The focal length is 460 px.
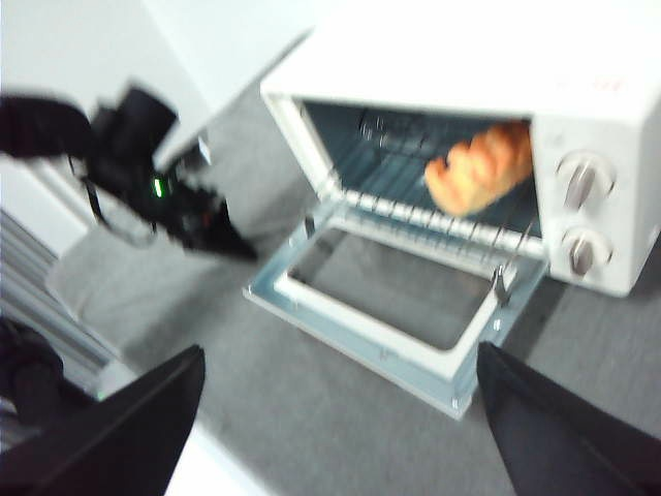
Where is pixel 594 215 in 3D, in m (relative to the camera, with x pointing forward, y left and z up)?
(0.343, -0.187, 0.023)

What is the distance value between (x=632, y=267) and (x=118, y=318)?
2.068 ft

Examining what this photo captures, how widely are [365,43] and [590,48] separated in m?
0.217

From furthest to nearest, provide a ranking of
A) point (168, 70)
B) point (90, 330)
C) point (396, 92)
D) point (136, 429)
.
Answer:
point (168, 70) > point (90, 330) > point (396, 92) > point (136, 429)

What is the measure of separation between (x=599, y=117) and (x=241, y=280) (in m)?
0.465

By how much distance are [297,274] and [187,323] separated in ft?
0.525

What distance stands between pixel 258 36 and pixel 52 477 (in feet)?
4.026

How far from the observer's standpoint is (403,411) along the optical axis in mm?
429

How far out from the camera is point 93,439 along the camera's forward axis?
3.06 inches

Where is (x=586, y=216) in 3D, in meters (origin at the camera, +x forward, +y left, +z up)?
(0.348, -0.184, 0.022)

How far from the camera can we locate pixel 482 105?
339 millimetres

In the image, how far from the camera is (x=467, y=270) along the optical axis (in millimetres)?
503

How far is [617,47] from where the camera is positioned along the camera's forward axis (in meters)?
0.321

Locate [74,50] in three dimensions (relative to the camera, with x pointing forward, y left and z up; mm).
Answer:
(1198, 676, 504)

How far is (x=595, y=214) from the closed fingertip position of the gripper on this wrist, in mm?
292

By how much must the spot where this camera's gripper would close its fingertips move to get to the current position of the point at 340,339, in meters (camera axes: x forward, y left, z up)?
(0.358, -0.001, -0.067)

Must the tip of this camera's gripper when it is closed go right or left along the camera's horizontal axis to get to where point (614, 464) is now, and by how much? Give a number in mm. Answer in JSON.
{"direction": "right", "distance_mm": 40}

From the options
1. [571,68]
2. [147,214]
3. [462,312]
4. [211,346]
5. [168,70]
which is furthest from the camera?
[168,70]

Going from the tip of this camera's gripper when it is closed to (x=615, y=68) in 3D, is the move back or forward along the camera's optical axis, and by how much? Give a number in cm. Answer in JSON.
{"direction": "forward", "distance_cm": 18.3}

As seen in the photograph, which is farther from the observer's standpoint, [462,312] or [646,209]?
[462,312]

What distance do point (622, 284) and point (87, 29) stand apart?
52.81 inches

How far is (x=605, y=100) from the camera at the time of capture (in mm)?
289

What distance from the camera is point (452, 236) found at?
50.0 centimetres

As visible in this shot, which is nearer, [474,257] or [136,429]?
[136,429]

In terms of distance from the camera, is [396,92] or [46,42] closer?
[396,92]

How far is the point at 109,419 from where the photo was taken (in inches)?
3.32

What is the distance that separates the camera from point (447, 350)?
17.68 inches
